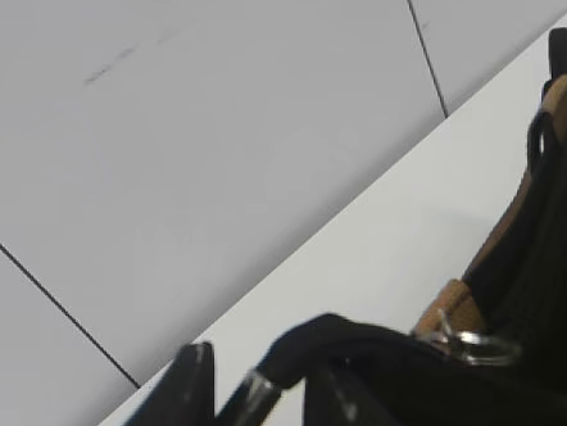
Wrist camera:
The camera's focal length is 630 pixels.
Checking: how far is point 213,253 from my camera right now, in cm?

51.3 cm

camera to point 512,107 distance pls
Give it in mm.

564 mm

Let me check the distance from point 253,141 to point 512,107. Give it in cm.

23.3 cm

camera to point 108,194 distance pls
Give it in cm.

44.1 cm

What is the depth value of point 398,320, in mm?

448 mm

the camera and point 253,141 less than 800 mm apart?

yes

